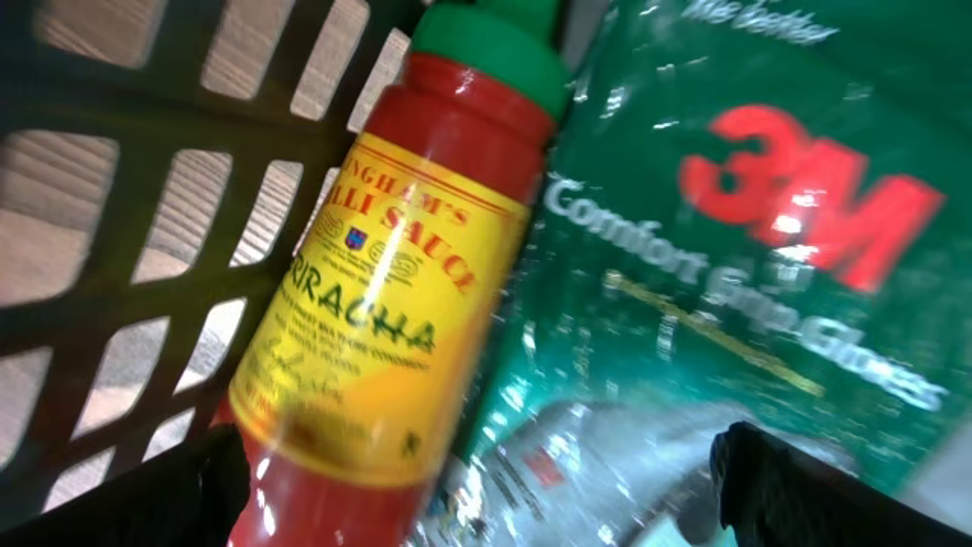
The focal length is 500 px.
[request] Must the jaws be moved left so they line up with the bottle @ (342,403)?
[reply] Yes
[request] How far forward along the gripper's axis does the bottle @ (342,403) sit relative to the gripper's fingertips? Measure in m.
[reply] 0.013 m
